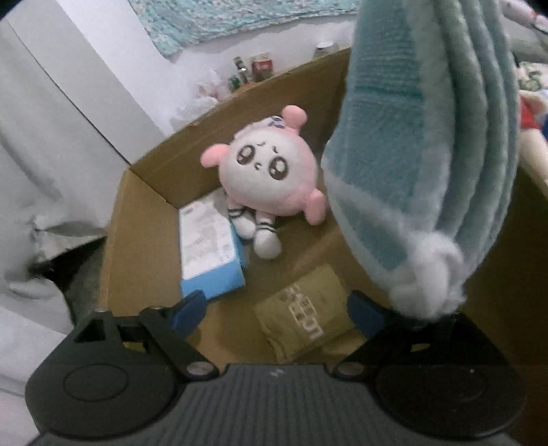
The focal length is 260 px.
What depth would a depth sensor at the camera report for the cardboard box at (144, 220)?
25.5 centimeters.
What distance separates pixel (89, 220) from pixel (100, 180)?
20.1 centimeters.
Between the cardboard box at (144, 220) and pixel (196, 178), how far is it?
8.1 centimeters.
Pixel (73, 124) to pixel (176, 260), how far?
113.7 centimeters.
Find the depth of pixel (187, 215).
31.6 centimeters.
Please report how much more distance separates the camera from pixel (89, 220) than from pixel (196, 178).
72.1 centimeters.
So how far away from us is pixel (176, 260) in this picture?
27.8 centimeters.
